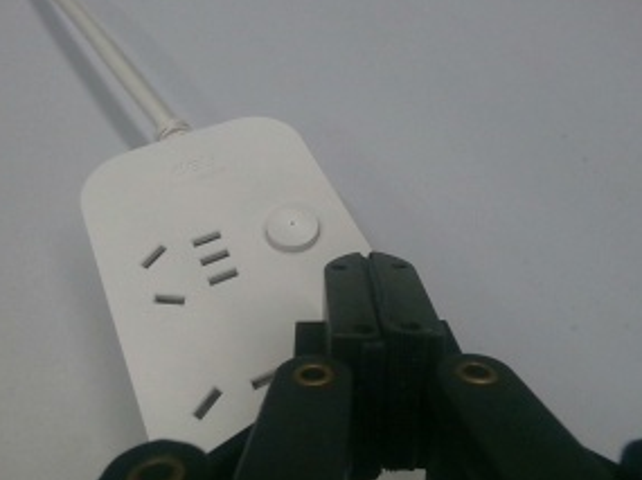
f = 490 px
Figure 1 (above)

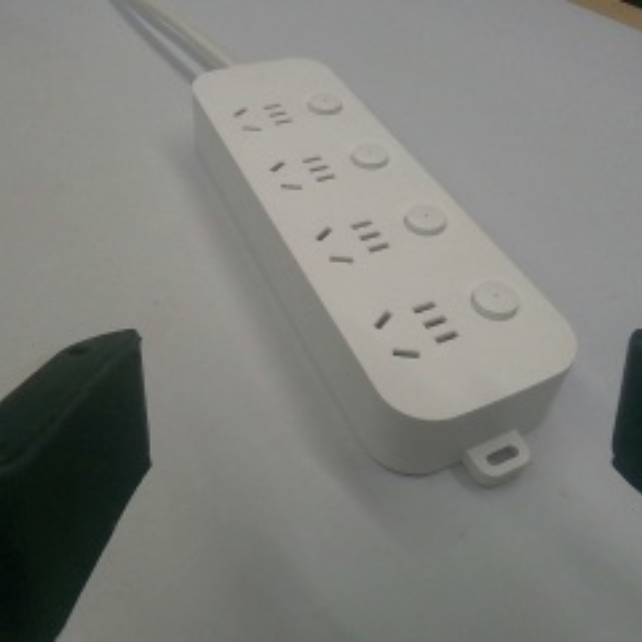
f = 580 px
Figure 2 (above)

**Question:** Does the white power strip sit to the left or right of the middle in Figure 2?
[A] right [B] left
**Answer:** [A]

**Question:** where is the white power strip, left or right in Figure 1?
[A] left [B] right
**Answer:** [A]

